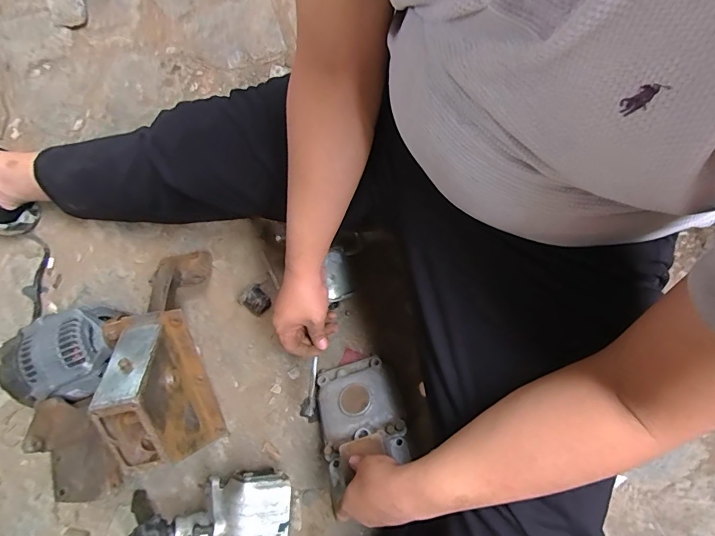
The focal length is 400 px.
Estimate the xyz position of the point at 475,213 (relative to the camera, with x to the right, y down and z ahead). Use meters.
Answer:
(0.112, -0.051, 0.363)

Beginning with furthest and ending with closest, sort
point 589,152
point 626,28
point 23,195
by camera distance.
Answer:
point 23,195, point 589,152, point 626,28

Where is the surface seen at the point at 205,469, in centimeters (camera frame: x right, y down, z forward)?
(-23.7, 32.2, 67.5)

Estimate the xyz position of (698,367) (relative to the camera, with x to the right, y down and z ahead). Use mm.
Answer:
(212, 62, 225)

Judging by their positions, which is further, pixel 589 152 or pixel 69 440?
pixel 69 440

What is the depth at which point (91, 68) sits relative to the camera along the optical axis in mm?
905

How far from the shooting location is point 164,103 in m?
0.87

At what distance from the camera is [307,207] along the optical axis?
50.8cm

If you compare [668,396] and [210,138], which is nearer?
[668,396]

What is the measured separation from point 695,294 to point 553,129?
0.452 feet

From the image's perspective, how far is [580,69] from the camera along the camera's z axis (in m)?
0.20

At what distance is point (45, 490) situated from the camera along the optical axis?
0.70 metres

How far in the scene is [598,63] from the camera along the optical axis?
194 mm

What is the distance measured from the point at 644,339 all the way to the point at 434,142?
0.23 metres

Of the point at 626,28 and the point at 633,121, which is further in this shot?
the point at 633,121

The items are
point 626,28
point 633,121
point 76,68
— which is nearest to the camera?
point 626,28

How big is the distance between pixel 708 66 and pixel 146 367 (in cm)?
58.1

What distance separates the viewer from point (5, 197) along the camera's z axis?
76.9 cm

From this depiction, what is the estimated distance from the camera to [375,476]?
17.02 inches

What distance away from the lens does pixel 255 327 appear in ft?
2.43

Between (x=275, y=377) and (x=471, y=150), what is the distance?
1.765 ft

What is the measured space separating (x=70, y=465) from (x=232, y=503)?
0.22 meters

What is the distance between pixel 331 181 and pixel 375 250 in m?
0.31
